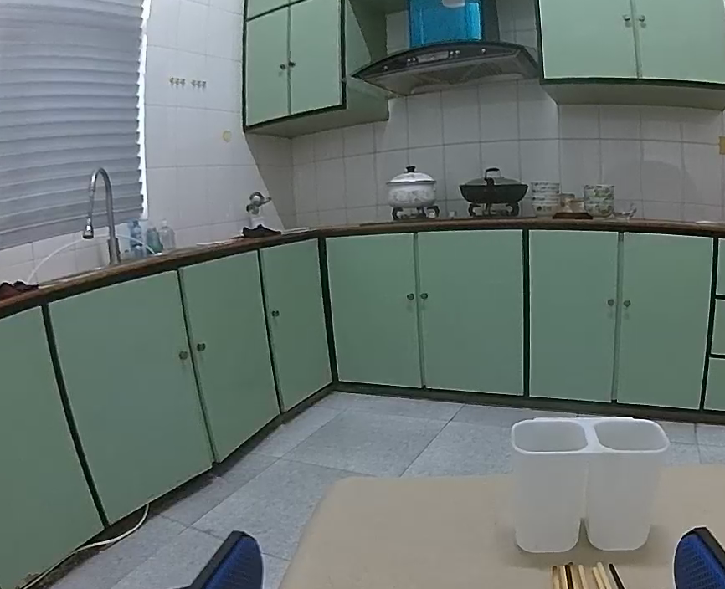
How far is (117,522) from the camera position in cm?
141.4

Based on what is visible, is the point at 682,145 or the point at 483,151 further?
the point at 483,151

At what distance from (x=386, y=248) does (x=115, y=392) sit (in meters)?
1.255

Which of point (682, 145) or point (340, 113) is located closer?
point (682, 145)

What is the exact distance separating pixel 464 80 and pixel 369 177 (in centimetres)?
73.6

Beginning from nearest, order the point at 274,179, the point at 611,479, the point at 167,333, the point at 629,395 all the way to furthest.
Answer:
the point at 611,479 < the point at 167,333 < the point at 629,395 < the point at 274,179

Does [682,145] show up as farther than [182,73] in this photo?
No

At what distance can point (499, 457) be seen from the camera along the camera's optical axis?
5.364 ft

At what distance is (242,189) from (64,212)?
105.2cm

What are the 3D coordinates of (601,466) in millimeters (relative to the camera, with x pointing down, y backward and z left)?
(152, -405, -213)

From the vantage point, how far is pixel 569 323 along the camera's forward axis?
1850 millimetres

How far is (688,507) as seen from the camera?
0.461 m

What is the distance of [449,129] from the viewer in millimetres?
2506

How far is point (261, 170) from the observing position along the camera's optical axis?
2.765m

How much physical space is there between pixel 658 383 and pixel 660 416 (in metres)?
0.140

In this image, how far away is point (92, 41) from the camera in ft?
5.830

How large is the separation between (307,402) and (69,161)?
1.509 metres

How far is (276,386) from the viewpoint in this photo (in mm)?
2066

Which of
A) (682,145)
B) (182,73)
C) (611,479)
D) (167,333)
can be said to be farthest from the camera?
(182,73)

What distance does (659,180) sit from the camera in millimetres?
2026

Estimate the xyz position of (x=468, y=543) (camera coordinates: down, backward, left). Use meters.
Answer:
(0.256, -0.476, -0.104)

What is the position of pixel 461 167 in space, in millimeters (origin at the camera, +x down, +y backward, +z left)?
(-649, -2508, -476)

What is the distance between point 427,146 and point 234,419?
5.376 feet
